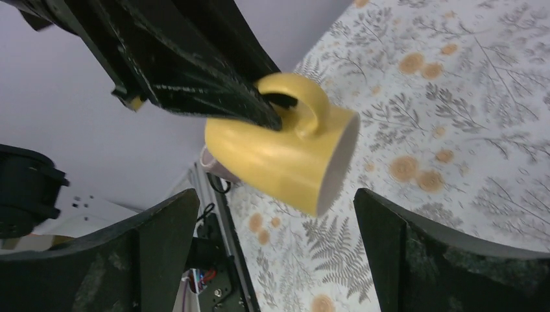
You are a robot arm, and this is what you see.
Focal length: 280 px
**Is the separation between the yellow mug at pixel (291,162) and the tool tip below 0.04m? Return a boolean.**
true

